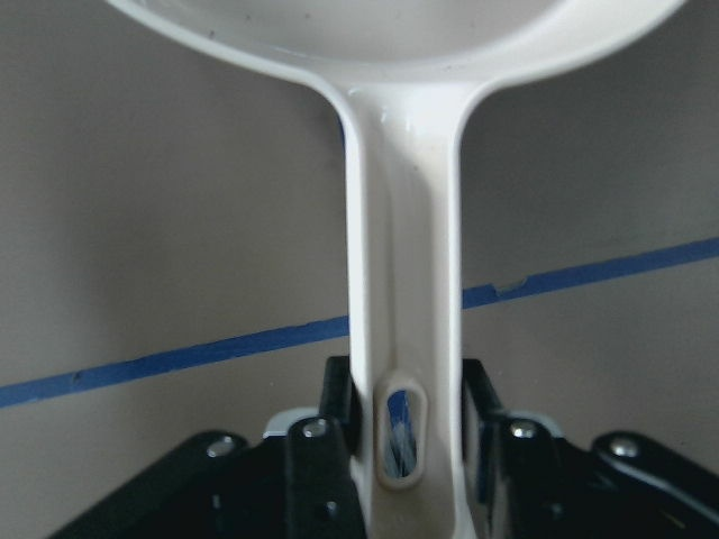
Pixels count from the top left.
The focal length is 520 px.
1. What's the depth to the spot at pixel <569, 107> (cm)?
23.0 centimeters or so.
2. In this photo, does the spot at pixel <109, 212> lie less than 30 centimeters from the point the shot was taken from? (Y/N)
Y.
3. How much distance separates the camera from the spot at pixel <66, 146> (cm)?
20.3 centimeters.
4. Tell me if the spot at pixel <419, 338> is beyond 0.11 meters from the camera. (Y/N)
Y.
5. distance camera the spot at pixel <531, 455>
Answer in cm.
The camera is 9.7 centimeters from the spot at pixel <531, 455>.
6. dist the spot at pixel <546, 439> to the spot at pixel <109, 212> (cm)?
~18.5 centimeters
